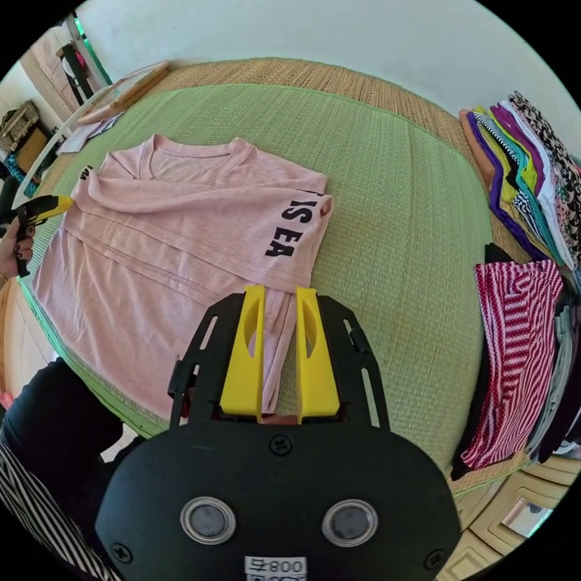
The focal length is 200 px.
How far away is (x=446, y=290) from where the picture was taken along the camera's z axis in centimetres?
23.0

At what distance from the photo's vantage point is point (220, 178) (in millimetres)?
255

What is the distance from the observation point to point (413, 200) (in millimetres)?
258

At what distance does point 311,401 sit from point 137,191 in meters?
0.389

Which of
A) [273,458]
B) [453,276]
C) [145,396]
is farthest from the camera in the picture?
[453,276]

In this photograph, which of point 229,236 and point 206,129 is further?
point 206,129

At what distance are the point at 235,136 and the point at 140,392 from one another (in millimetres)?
428

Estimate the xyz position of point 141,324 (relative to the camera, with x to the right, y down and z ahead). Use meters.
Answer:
(-0.189, 0.042, 0.202)

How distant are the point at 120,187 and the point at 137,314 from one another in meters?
0.261

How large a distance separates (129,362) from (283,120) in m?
0.475

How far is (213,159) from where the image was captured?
26.6cm

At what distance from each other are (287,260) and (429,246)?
21.1 centimetres

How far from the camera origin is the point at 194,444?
4.1 cm

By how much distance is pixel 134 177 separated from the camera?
0.858ft

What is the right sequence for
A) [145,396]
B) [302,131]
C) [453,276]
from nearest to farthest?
[145,396], [453,276], [302,131]

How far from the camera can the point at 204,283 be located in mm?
218

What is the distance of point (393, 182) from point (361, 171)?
0.055 meters

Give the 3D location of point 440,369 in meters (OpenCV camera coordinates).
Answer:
(0.205, 0.105, 0.207)

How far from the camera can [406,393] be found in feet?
0.658

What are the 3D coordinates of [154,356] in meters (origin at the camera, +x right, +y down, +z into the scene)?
(-0.165, 0.080, 0.194)

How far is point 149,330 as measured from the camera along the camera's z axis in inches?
7.92

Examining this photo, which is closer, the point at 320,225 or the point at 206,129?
the point at 320,225
